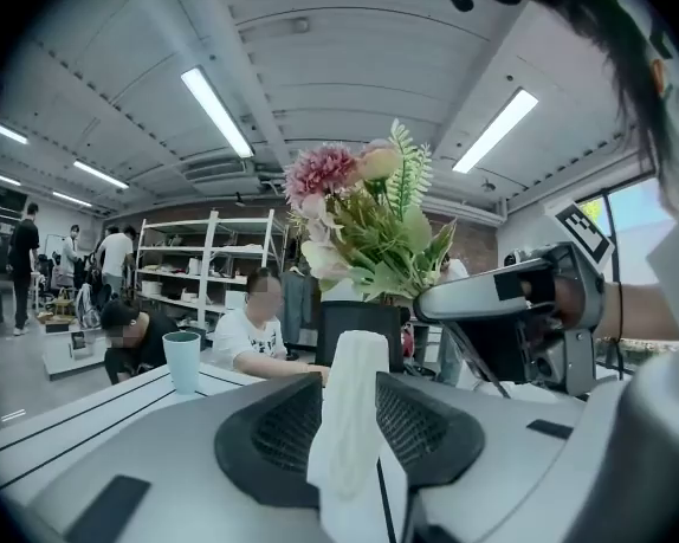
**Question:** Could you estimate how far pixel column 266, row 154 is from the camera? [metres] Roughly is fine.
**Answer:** That's 2.30 m.

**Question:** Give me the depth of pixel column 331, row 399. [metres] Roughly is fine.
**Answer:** I'd estimate 0.14 m.

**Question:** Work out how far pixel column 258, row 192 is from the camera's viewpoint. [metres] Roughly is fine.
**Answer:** About 2.84 m.

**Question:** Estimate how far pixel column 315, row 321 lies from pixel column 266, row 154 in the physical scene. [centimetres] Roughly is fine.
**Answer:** Just about 258 cm.

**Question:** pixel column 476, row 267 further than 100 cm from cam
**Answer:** Yes.

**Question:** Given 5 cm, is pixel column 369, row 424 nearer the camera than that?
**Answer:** No.

